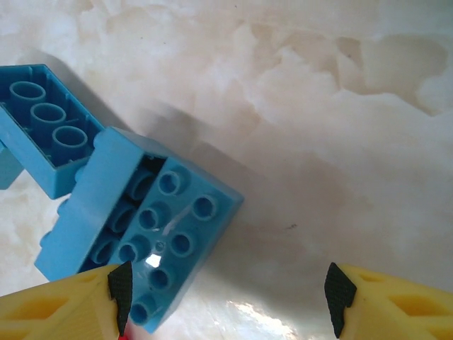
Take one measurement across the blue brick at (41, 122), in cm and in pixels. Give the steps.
True span ≈ 3.7 cm
Edge pixels: (10, 152), (72, 94)
Span in the image = sqrt((72 - 10)^2 + (152 - 94)^2) = 85 px
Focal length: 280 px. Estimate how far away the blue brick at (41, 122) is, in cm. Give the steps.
Depth = focal length * true span / span in the image = 280 * 3.7 / 85 = 12.2 cm
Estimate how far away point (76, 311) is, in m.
0.062
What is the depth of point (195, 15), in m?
0.127
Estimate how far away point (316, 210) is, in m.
0.112
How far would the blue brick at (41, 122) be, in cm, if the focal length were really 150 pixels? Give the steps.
Depth = focal length * true span / span in the image = 150 * 3.7 / 85 = 6.5 cm
